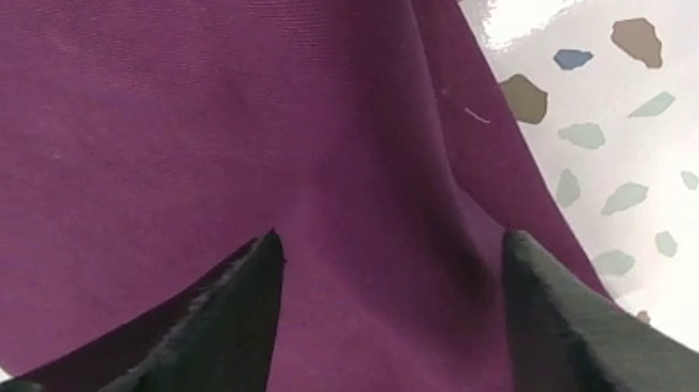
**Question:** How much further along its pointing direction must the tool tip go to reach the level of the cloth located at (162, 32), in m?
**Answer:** 0.056 m

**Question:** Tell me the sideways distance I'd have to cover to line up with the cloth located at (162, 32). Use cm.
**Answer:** left by 6.1 cm

